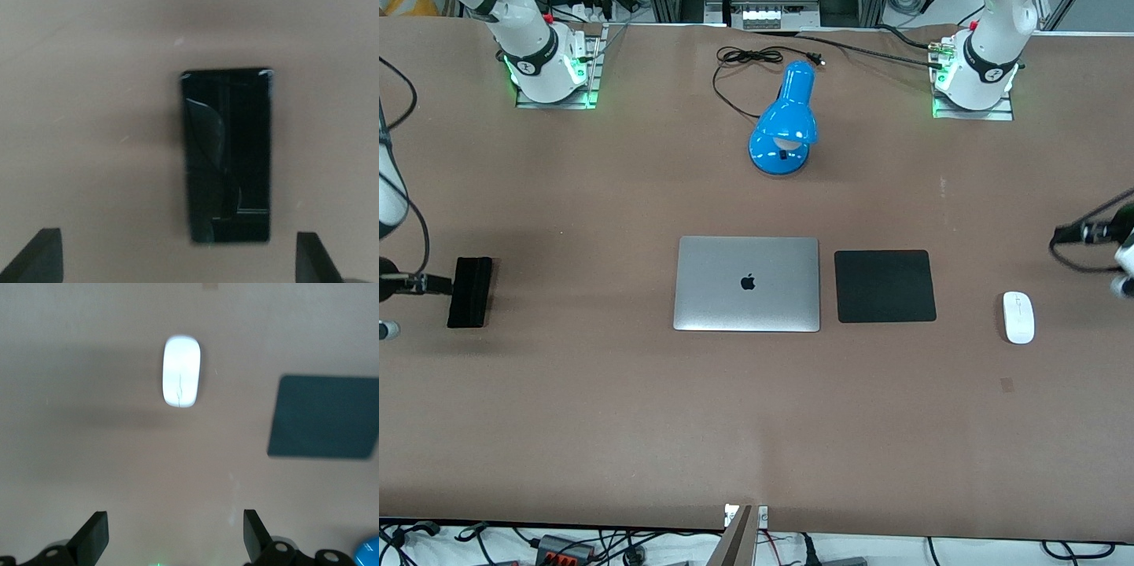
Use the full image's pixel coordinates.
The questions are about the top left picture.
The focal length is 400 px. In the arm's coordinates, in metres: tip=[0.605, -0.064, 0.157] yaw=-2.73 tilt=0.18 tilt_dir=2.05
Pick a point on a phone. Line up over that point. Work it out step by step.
Phone: at (227, 166)
Going straight down, the gripper lands at: (190, 116)
Offset right in the image ≈ 0.029 m
Offset up in the image ≈ -0.044 m
Image right, in the arm's axes = (cos(yaw), sin(yaw)) = (cos(-2.73), sin(-2.73)) = (-0.916, -0.400)
Image up, in the arm's axes = (-sin(yaw), cos(yaw)) = (0.400, -0.916)
Move = offset right * image right + offset up * image up = 0.029 * (-0.916, -0.400) + (-0.044) * (0.400, -0.916) = (-0.044, 0.029) m
New position = tip + move = (0.605, -0.064) + (-0.044, 0.029) = (0.561, -0.035) m
Length of the move = sqrt((-0.044)^2 + 0.029^2) = 0.053 m
Lined up before moving (within 0.02 m)? 0.053 >= 0.02, so no
